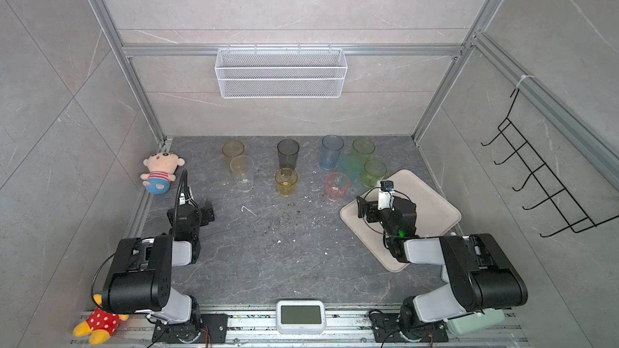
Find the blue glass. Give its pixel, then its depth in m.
(332, 145), 1.023 m
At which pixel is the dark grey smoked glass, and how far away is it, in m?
(287, 149), 1.002 m
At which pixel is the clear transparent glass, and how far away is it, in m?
(241, 166), 1.028 m
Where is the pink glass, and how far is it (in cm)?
(336, 185), 106.1 cm
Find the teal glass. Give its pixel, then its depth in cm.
(351, 164), 104.8 cm
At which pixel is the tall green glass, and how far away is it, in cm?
(365, 150), 100.3 cm
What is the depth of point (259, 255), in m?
0.89
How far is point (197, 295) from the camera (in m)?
0.81
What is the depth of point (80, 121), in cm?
76.8
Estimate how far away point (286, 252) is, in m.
0.89
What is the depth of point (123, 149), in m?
0.97
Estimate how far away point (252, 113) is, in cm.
117.2
